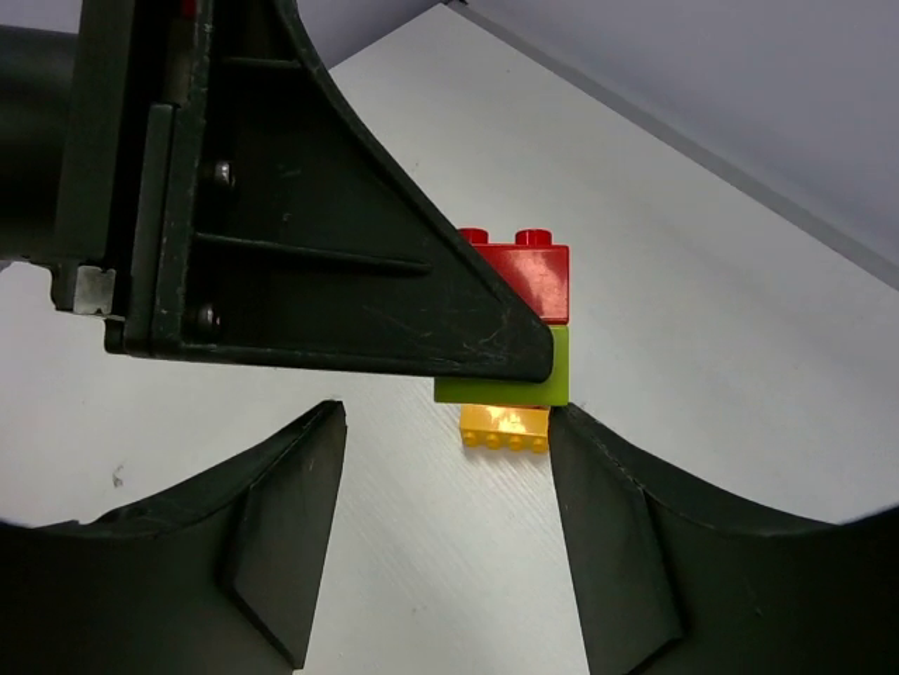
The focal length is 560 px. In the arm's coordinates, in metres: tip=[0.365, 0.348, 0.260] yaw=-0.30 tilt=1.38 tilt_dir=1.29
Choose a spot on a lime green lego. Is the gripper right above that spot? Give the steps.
Lime green lego: pixel (451, 390)
Spot straight below the gripper: (444, 412)
Error right in the image: about 0.003 m
Error up in the image: about -0.003 m
Image right, in the arm's axes = (cos(yaw), sin(yaw)) = (cos(-0.30), sin(-0.30)) = (0.955, -0.296)
Image up, in the arm's axes = (-sin(yaw), cos(yaw)) = (0.296, 0.955)
Move = error right * image right + error up * image up = 0.003 * (0.955, -0.296) + (-0.003) * (0.296, 0.955) = (0.002, -0.004) m
New position = tip + move = (0.365, 0.348) + (0.002, -0.004) = (0.367, 0.344) m
Distance to move = sqrt(0.002^2 + (-0.004)^2) = 0.004 m
Lined up (within 0.02 m)? 0.004 < 0.02, so yes
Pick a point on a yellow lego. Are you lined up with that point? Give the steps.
Yellow lego: pixel (497, 428)
Spot straight below the gripper: (444, 412)
Error right in the image: about 0.014 m
Error up in the image: about 0.078 m (measured parallel to the ground, though from here the point appears below the landing spot)
Image right, in the arm's axes = (cos(yaw), sin(yaw)) = (cos(-0.30), sin(-0.30)) = (0.955, -0.296)
Image up, in the arm's axes = (-sin(yaw), cos(yaw)) = (0.296, 0.955)
Move = error right * image right + error up * image up = 0.014 * (0.955, -0.296) + 0.078 * (0.296, 0.955) = (0.036, 0.070) m
New position = tip + move = (0.365, 0.348) + (0.036, 0.070) = (0.401, 0.418) m
Distance to move = sqrt(0.036^2 + 0.070^2) = 0.079 m
Lined up (within 0.02 m)? 0.079 >= 0.02, so no
